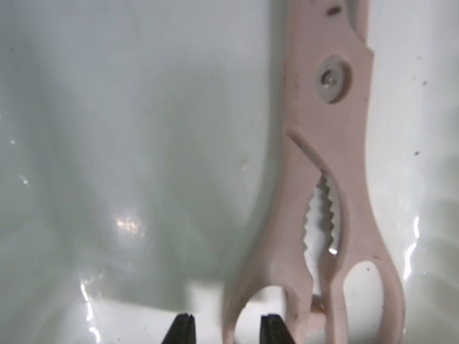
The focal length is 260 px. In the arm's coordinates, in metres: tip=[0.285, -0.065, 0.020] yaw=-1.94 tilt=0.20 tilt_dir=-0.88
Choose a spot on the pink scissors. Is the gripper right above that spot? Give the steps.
Pink scissors: at (328, 167)
Spot straight below the gripper: (228, 323)
Error right in the picture ~ 0.033 m
Error up in the picture ~ 0.053 m
Picture right, in the arm's axes = (cos(yaw), sin(yaw)) = (cos(-1.94), sin(-1.94)) = (-0.361, -0.933)
Picture up, in the arm's axes = (-sin(yaw), cos(yaw)) = (0.933, -0.361)
Move = error right * picture right + error up * picture up = 0.033 * (-0.361, -0.933) + 0.053 * (0.933, -0.361) = (0.038, -0.050) m
New position = tip + move = (0.285, -0.065) + (0.038, -0.050) = (0.323, -0.115) m
Distance to move = sqrt(0.038**2 + (-0.050)**2) = 0.063 m
Lined up (within 0.02 m)? 0.063 >= 0.02, so no
